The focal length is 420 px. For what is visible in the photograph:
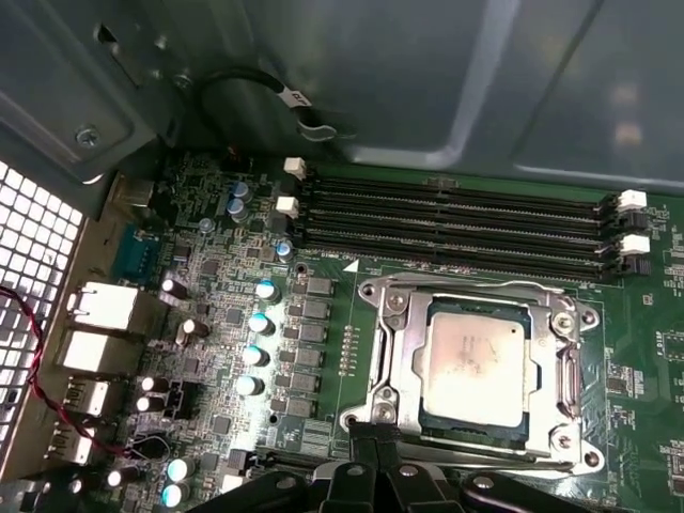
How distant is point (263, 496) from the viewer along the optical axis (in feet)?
0.308

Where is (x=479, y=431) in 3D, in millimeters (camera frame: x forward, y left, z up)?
(166, -54, -67)

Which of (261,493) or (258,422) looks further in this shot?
(258,422)

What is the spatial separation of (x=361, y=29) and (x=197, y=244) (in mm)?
121

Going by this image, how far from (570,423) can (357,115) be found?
0.151 m

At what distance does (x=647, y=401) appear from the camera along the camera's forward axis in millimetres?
168

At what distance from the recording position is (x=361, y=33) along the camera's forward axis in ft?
0.461

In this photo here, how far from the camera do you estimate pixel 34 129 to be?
0.132m

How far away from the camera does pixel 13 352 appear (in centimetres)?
14.4

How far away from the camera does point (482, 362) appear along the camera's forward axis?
0.557ft

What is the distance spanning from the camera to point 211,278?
0.197 m

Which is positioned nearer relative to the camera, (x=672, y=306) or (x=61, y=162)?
(x=61, y=162)

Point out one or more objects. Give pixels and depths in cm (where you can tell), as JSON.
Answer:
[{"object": "cpu cover", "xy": [398, 363], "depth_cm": 17.4}, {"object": "thin wire lever", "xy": [470, 285]}]

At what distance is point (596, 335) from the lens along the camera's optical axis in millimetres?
177

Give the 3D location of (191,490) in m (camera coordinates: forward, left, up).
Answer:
(0.170, 0.061, -0.092)

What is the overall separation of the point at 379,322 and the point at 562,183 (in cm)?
11.0

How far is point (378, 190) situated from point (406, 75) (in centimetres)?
5.8

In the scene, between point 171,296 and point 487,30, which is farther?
point 171,296
